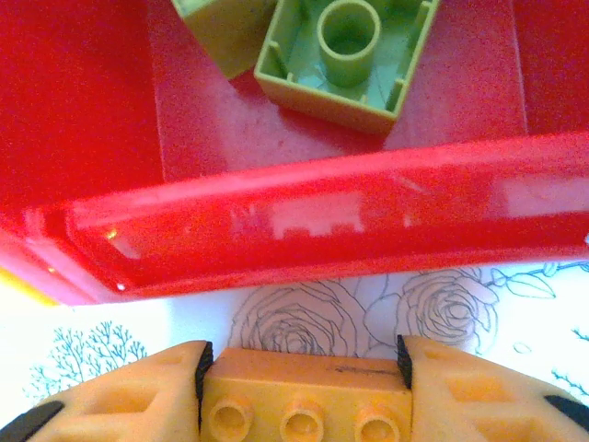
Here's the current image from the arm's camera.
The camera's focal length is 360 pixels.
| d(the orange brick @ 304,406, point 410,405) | 1 inch |
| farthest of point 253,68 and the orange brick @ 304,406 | Point 253,68 |
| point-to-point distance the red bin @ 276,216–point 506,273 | 3 inches |
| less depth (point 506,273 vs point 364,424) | Point 364,424 |
